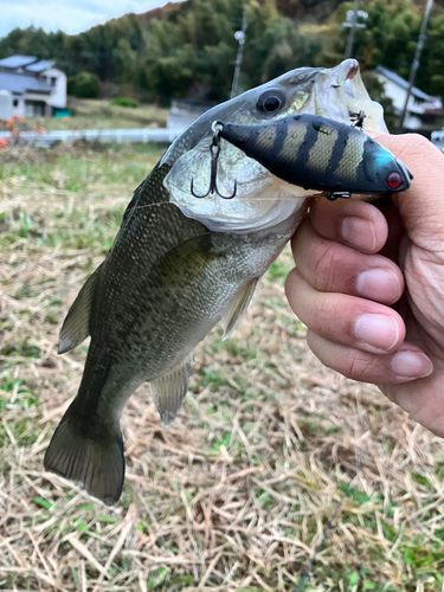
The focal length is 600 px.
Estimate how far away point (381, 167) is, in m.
0.199
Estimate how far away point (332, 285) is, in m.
0.294
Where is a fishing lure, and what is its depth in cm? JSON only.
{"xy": [320, 154], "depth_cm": 19.8}
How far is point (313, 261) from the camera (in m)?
0.289
